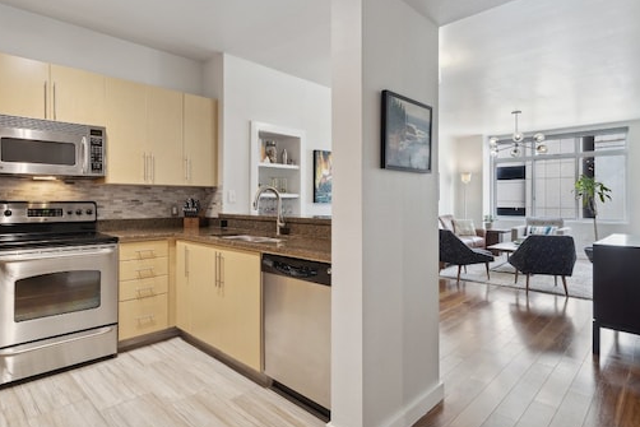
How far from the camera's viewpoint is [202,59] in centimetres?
386

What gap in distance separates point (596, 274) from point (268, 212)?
301 centimetres

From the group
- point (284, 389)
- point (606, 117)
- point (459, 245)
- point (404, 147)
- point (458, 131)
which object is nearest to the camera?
point (404, 147)

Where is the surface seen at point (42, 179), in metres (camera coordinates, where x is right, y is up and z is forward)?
(-2.21, 0.28, 2.92)

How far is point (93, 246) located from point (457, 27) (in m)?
3.36

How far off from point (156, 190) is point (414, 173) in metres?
2.61

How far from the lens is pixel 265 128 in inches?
160

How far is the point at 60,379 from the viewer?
243 centimetres

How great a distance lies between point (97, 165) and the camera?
292 cm

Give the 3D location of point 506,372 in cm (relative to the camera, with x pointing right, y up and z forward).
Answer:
(126, -108, 270)

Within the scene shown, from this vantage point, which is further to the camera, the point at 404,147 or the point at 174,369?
the point at 174,369

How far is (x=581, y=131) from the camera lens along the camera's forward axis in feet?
26.2

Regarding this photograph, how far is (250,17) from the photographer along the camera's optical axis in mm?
2987

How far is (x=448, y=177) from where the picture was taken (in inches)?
361

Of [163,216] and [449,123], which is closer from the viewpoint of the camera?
[163,216]

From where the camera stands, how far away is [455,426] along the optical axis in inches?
81.0

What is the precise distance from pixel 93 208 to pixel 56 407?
5.27ft

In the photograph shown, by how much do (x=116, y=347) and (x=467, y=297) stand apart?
149 inches

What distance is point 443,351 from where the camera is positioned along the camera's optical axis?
3.06 m

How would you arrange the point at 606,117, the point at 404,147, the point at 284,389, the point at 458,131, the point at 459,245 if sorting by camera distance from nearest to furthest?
the point at 404,147 < the point at 284,389 < the point at 459,245 < the point at 606,117 < the point at 458,131

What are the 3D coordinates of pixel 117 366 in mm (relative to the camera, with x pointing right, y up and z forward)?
(-1427, -1075, 2639)

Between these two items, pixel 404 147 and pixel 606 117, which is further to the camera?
pixel 606 117

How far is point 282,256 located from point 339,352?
0.63 m
